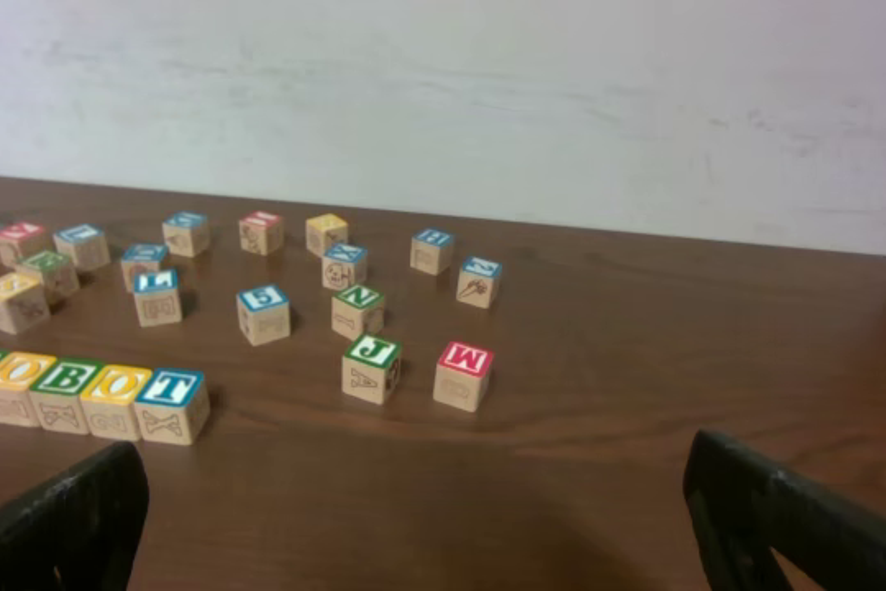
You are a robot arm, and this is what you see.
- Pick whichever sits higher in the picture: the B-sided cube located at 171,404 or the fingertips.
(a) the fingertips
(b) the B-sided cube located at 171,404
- (b) the B-sided cube located at 171,404
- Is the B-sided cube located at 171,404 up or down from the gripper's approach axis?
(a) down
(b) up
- (a) down
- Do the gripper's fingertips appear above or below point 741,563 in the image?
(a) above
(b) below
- (a) above
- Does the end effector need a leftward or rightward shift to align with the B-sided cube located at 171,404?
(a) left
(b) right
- (a) left
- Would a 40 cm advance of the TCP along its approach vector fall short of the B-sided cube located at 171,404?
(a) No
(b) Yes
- (a) No
